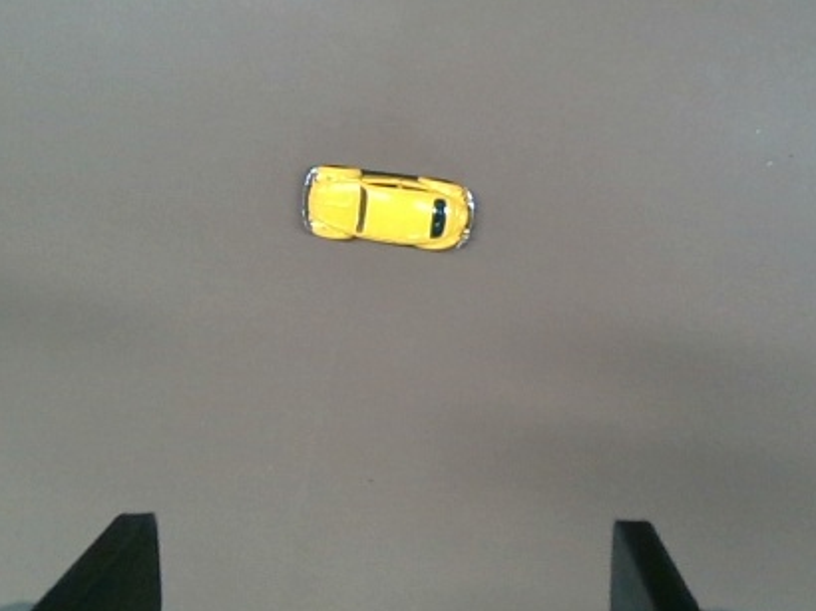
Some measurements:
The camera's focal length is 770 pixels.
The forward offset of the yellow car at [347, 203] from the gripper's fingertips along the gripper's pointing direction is 341 mm.
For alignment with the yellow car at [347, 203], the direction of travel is left.
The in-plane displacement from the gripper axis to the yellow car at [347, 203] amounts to 47 mm left and 54 mm up.
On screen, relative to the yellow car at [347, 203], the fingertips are lower.
